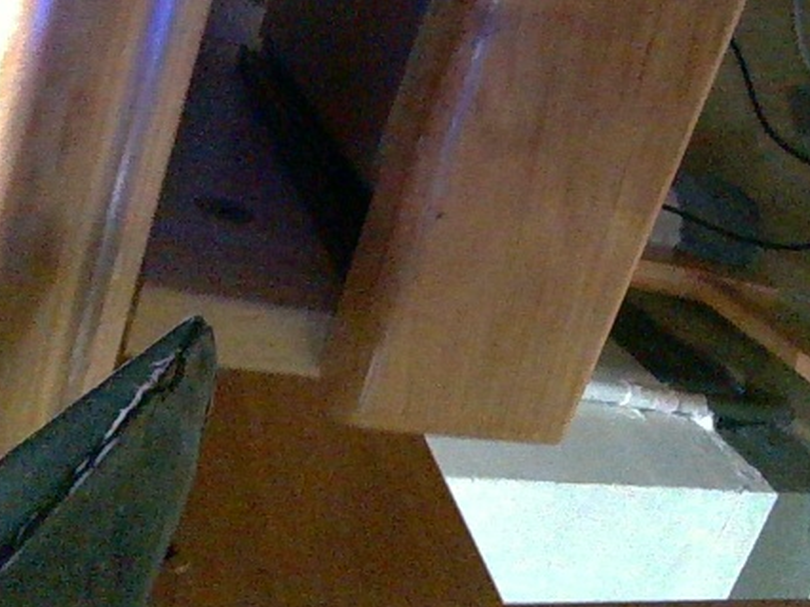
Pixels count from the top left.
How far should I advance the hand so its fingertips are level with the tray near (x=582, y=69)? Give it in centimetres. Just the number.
3.8
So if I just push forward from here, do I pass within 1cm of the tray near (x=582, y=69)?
No.
